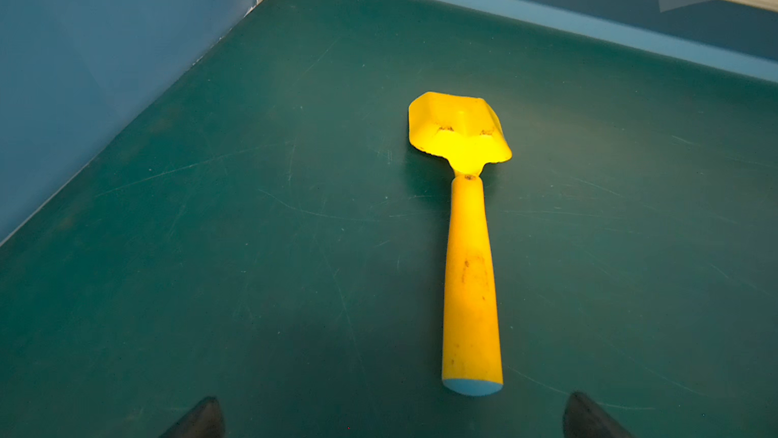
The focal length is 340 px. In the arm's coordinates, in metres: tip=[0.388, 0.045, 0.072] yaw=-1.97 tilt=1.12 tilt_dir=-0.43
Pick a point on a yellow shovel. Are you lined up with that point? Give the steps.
Yellow shovel: at (470, 278)
Going straight down, the gripper lands at: (380, 426)
Error right in the picture: about 0.040 m
Error up in the picture: about 0.053 m
Picture right, in the arm's axes = (cos(yaw), sin(yaw)) = (cos(-1.97), sin(-1.97)) = (-0.389, -0.921)
Picture up, in the arm's axes = (-sin(yaw), cos(yaw)) = (0.921, -0.389)
Move = error right * picture right + error up * picture up = 0.040 * (-0.389, -0.921) + 0.053 * (0.921, -0.389) = (0.033, -0.057) m
Goal = tip + move = (0.388, 0.045) + (0.033, -0.057) = (0.421, -0.012) m
Distance to move = sqrt(0.033^2 + (-0.057)^2) = 0.066 m
Lined up (within 0.02 m)? 0.066 >= 0.02, so no
